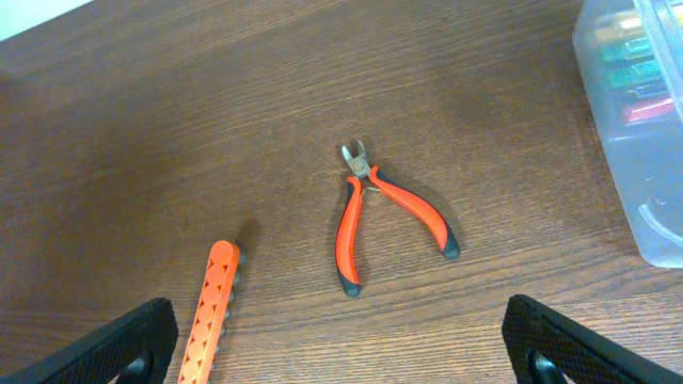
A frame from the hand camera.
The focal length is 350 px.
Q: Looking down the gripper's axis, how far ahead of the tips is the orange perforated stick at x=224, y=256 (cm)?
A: 13 centimetres.
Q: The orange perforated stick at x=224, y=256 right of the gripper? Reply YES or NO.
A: NO.
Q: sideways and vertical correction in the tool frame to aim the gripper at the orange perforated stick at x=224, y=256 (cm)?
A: 9 centimetres left; 8 centimetres down.
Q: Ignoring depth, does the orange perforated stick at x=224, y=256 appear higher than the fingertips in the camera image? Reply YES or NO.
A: YES.
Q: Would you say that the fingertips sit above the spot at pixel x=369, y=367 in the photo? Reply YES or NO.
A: YES.
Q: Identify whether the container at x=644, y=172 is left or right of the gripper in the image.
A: Right.
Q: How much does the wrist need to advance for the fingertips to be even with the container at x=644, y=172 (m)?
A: 0.11 metres.
